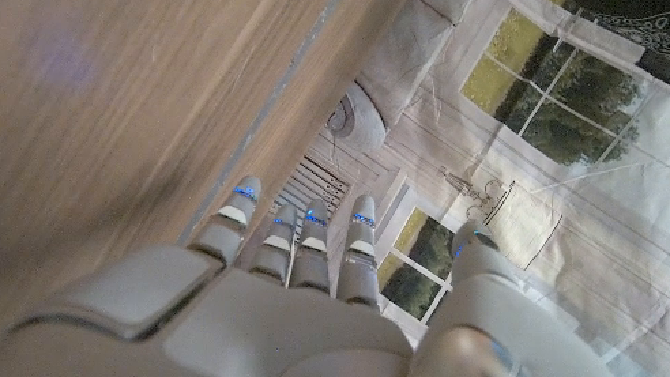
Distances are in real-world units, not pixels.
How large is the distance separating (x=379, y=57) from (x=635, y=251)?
52.4 centimetres

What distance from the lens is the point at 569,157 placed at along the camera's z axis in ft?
1.652

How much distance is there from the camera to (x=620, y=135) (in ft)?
1.566

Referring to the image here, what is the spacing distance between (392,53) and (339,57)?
7.75 inches

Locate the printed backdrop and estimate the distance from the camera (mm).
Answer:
[590, 208], 495 mm

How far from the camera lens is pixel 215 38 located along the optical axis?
166mm

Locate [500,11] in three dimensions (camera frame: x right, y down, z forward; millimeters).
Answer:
(279, -272, 523)

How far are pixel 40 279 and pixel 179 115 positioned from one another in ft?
0.325

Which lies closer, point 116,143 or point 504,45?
point 116,143

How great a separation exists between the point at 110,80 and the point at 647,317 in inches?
29.47

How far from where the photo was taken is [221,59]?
0.180 metres

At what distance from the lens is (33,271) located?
14.4cm

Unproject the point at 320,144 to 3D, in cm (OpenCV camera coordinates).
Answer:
(-2.4, -6.9, 54.9)

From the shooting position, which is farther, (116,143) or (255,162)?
(255,162)

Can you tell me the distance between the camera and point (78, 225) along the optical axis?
0.153 meters

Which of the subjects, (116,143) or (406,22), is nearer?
(116,143)

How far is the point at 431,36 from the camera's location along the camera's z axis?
532mm

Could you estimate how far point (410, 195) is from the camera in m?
0.548
